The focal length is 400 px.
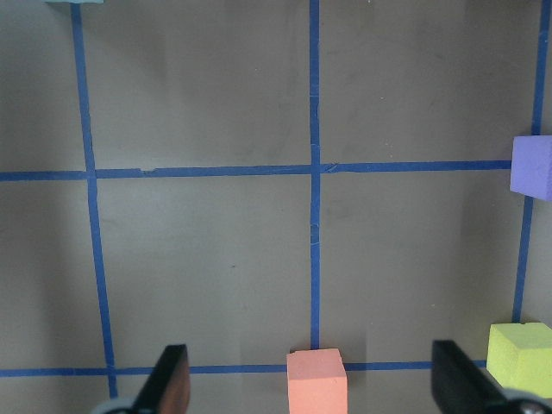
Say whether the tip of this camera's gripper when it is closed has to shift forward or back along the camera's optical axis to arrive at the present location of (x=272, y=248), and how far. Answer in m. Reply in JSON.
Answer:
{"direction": "forward", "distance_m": 0.297}

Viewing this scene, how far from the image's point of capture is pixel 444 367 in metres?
0.13

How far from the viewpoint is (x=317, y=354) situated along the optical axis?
18.48 inches

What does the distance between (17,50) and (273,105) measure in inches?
10.77

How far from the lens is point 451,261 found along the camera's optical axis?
1.510 ft

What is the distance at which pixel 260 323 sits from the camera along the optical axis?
474mm

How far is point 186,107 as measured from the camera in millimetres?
427

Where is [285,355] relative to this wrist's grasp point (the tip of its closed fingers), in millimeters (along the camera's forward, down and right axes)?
(322, 121, -3)

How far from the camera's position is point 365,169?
1.443ft

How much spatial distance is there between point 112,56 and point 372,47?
0.886ft

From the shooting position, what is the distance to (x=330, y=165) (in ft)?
1.44

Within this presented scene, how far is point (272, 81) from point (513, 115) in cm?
26.0

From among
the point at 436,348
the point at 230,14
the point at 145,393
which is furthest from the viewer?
the point at 230,14

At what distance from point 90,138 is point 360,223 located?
0.31 metres

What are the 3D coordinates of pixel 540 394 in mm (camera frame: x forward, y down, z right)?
(424, 200, 280)

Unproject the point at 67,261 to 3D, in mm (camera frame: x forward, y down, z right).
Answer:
(460, 63, -241)

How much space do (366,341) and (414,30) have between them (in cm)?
35.1

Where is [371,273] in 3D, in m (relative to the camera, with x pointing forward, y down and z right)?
(0.463, 0.077, 0.108)

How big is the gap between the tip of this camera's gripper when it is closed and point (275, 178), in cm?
29.6

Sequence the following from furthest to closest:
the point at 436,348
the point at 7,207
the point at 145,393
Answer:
the point at 7,207
the point at 436,348
the point at 145,393

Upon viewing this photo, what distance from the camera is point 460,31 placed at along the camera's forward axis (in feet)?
1.35

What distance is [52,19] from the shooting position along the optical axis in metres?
0.41

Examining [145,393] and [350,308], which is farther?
[350,308]

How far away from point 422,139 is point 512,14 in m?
0.15

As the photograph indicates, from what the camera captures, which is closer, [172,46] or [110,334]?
[172,46]

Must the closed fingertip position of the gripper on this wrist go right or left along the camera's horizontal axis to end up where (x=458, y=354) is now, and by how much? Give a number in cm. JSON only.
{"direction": "right", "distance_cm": 4.7}

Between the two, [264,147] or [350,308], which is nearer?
[264,147]
